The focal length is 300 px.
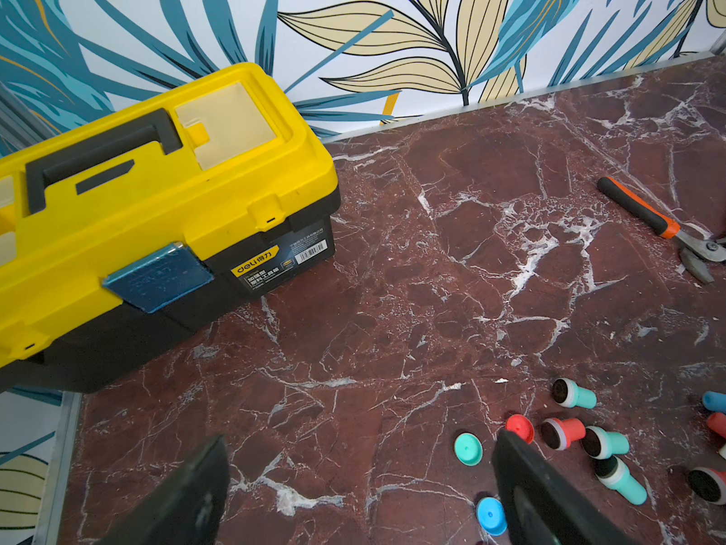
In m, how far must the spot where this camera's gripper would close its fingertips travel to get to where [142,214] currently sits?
0.239

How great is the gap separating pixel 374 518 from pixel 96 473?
290mm

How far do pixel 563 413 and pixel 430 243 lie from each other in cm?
23.5

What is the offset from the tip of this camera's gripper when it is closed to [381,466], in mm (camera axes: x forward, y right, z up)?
(214, 19, -133)

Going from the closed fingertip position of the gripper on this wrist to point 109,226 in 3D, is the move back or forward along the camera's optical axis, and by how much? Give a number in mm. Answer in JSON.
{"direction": "forward", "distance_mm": 136}

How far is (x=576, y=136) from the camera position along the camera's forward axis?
499mm

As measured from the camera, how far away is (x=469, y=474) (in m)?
0.303

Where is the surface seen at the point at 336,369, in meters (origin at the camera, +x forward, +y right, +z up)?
(0.353, -0.030, -0.104)

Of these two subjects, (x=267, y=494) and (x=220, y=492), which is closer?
(x=220, y=492)

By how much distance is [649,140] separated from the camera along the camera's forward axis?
0.489m

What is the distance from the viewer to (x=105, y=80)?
40.3cm

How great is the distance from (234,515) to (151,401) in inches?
5.96

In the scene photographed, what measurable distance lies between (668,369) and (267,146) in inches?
18.55

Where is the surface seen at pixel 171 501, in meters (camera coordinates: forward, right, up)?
(0.068, -0.043, -0.047)

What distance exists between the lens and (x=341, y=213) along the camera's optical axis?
452mm

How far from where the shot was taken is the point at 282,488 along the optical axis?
0.998ft

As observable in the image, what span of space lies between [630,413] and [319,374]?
13.10 inches

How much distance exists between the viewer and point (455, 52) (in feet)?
1.619

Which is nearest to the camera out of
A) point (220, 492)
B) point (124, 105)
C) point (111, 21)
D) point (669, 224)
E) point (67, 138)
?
point (220, 492)

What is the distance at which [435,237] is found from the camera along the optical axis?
1.398ft

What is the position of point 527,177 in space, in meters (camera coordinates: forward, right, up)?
(0.466, 0.250, 0.136)

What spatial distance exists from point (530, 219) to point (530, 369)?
0.655 feet

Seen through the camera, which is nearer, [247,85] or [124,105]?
[247,85]

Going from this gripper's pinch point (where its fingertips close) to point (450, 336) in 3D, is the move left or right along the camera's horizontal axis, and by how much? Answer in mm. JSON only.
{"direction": "right", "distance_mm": 105}

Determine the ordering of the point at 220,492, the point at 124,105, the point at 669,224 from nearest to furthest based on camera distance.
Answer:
the point at 220,492 → the point at 669,224 → the point at 124,105

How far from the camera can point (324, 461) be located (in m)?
0.313

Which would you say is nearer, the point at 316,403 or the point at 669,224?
the point at 316,403
